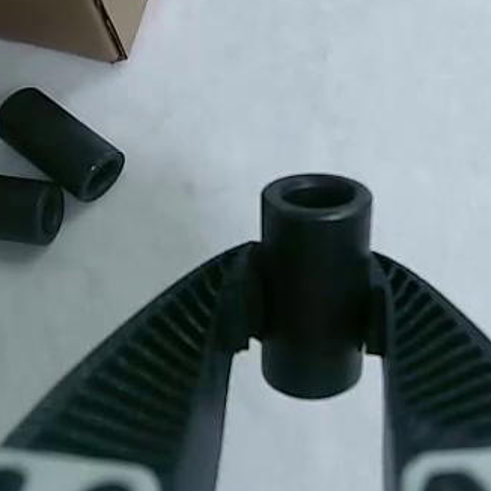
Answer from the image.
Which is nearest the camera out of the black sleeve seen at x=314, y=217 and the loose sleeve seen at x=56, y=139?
The black sleeve
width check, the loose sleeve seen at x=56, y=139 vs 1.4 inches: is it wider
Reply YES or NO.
NO
